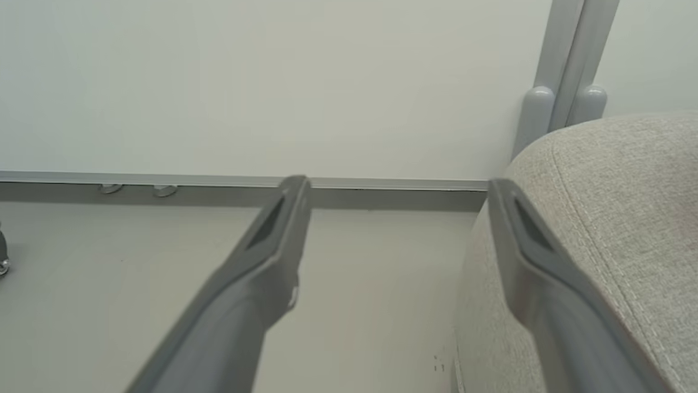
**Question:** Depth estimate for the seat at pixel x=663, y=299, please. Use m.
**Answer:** Its depth is about 0.188 m.

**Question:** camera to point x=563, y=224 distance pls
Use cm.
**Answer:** Looks like 25.3 cm.

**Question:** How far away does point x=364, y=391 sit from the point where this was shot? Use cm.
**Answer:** Looks like 50.9 cm.

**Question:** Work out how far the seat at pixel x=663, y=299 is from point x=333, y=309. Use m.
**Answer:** Approximately 0.452 m.

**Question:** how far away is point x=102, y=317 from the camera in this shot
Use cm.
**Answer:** The depth is 60.5 cm.

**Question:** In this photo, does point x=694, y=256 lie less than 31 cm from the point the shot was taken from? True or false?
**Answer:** true

